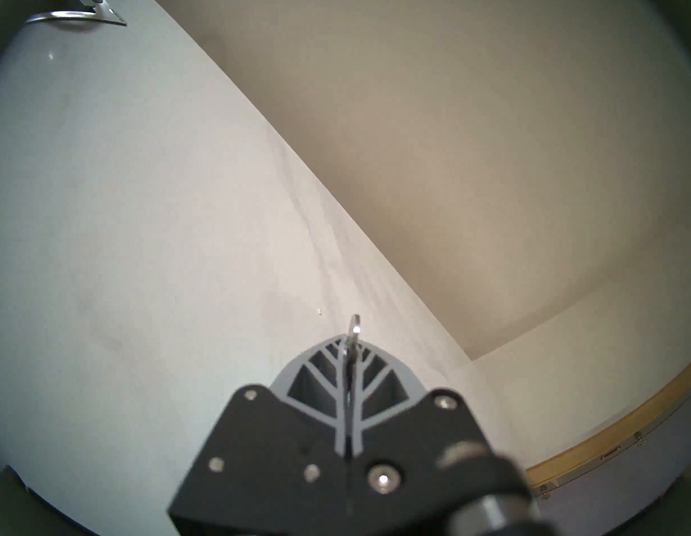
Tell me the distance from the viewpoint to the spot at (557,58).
65.5 cm
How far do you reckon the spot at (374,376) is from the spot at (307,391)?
2.5 cm
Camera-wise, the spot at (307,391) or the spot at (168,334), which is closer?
the spot at (307,391)
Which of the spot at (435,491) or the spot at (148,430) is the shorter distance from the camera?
the spot at (435,491)
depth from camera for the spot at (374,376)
9.9 cm
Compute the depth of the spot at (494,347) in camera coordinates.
137.3 cm
